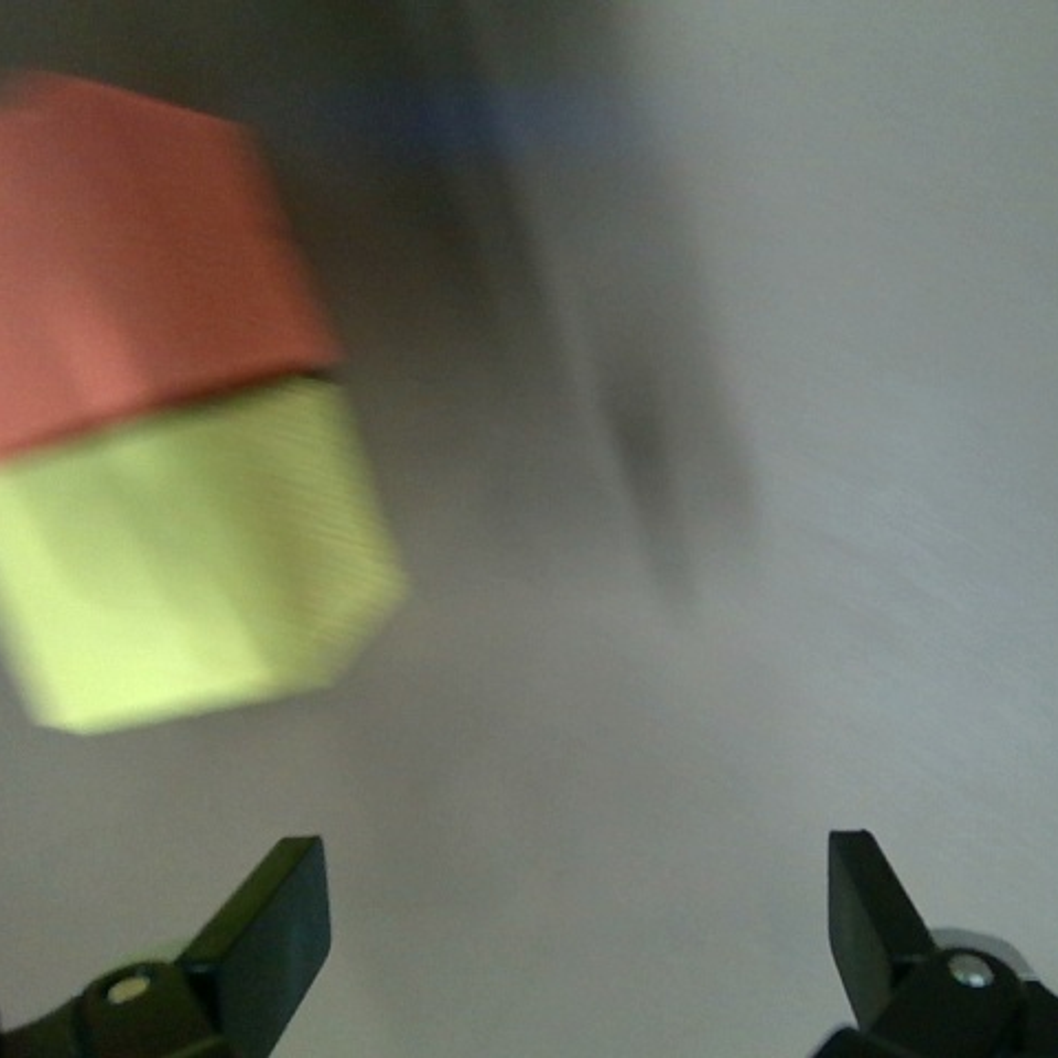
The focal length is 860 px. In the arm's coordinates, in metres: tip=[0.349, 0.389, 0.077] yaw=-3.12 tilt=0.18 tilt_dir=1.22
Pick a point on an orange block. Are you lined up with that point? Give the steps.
Orange block: at (113, 263)
Going straight down, the gripper lands at: (613, 660)
Gap right in the image: about -0.088 m
Gap up in the image: about 0.108 m
Image right, in the arm's axes = (cos(yaw), sin(yaw)) = (cos(-3.12), sin(-3.12)) = (-1.000, -0.022)
Image up, in the arm's axes = (-sin(yaw), cos(yaw)) = (0.022, -1.000)
Move = gap right * image right + gap up * image up = -0.088 * (-1.000, -0.022) + 0.108 * (0.022, -1.000) = (0.090, -0.106) m
New position = tip + move = (0.349, 0.389) + (0.090, -0.106) = (0.439, 0.283) m
Distance to move = sqrt(0.090^2 + (-0.106)^2) = 0.139 m
Lined up (within 0.02 m)? 0.139 >= 0.02, so no
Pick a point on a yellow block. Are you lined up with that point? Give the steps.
Yellow block: at (179, 554)
Going straight down, the gripper lands at: (613, 660)
Gap right in the image: about -0.085 m
Gap up in the image: about 0.050 m
Image right, in the arm's axes = (cos(yaw), sin(yaw)) = (cos(-3.12), sin(-3.12)) = (-1.000, -0.022)
Image up, in the arm's axes = (-sin(yaw), cos(yaw)) = (0.022, -1.000)
Move = gap right * image right + gap up * image up = -0.085 * (-1.000, -0.022) + 0.050 * (0.022, -1.000) = (0.086, -0.048) m
New position = tip + move = (0.349, 0.389) + (0.086, -0.048) = (0.435, 0.341) m
Distance to move = sqrt(0.086^2 + (-0.048)^2) = 0.098 m
Lined up (within 0.02 m)? 0.098 >= 0.02, so no
